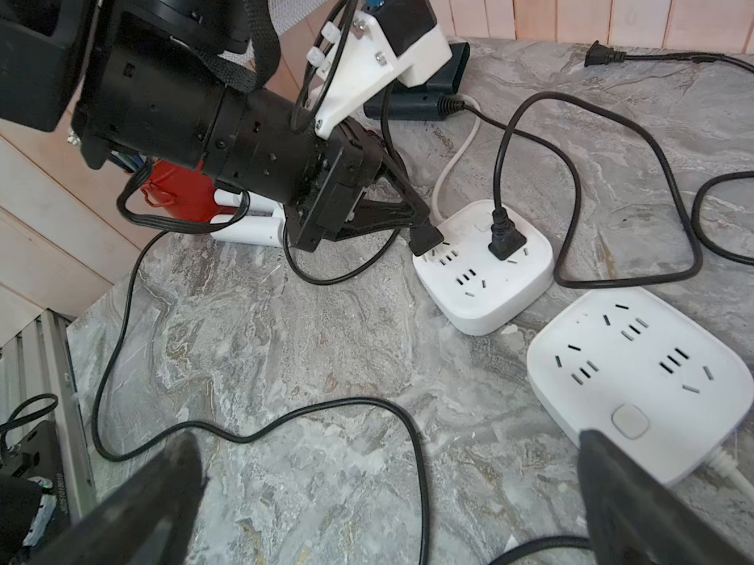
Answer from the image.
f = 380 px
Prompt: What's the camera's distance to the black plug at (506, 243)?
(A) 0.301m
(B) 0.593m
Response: A

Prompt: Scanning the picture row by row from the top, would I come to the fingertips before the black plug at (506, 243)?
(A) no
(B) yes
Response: A

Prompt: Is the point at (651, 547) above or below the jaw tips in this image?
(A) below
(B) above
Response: A

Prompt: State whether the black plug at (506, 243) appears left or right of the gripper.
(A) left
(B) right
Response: B

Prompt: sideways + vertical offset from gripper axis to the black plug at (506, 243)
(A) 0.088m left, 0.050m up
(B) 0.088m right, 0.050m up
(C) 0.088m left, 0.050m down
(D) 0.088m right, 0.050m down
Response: D

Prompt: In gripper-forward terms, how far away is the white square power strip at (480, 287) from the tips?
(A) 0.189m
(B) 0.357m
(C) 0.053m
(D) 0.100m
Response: A

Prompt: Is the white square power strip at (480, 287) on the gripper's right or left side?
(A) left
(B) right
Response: B

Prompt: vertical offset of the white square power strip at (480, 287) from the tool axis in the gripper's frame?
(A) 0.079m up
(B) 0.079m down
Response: B

